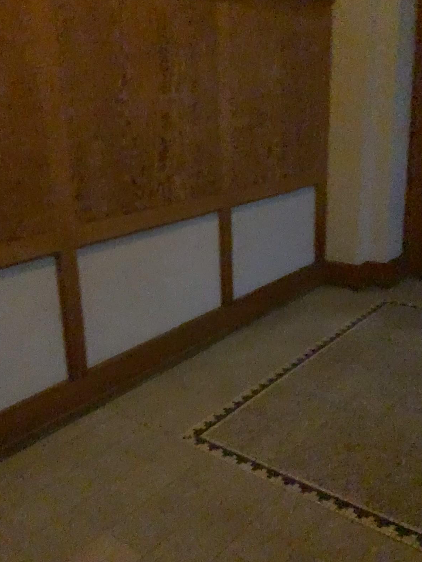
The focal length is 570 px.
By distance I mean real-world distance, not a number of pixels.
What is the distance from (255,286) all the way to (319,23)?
2012 millimetres

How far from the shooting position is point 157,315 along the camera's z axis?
332cm

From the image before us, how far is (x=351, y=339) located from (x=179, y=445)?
158 centimetres

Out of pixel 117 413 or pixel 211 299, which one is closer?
pixel 117 413

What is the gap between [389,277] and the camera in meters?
4.78

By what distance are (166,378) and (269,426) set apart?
0.75 meters

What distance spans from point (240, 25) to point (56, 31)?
139 centimetres

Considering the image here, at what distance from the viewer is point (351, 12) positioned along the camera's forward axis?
4.16m

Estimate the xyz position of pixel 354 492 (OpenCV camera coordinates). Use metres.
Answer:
(0.57, 0.84, 2.31)

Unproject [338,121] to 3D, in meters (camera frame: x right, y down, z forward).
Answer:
(1.00, -1.25, 4.41)

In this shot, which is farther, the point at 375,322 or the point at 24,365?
the point at 375,322

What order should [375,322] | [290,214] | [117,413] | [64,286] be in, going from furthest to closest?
[290,214]
[375,322]
[117,413]
[64,286]

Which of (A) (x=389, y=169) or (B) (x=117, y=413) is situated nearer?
(B) (x=117, y=413)

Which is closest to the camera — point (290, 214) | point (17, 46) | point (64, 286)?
point (17, 46)

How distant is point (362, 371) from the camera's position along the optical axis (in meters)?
3.33

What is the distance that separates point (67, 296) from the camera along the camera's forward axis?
277 centimetres

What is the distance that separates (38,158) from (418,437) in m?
2.14

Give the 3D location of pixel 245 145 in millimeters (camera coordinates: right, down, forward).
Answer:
(225, -886, 3673)

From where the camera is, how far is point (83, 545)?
2.07m

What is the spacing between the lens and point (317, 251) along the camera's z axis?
15.5 feet

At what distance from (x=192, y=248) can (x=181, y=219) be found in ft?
0.73

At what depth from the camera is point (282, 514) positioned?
2.21 metres

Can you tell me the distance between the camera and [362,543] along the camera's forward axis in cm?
206
